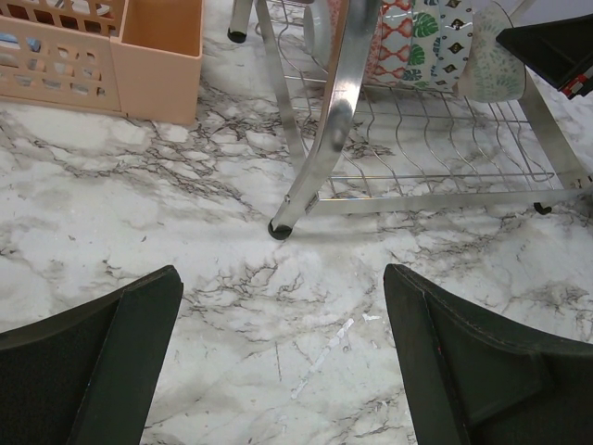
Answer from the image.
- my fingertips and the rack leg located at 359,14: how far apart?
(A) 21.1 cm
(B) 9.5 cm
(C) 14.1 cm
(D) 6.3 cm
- (C)
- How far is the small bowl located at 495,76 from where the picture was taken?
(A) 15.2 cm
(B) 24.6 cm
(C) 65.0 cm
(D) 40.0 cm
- (D)
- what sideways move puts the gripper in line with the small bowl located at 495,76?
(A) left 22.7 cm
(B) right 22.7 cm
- (B)
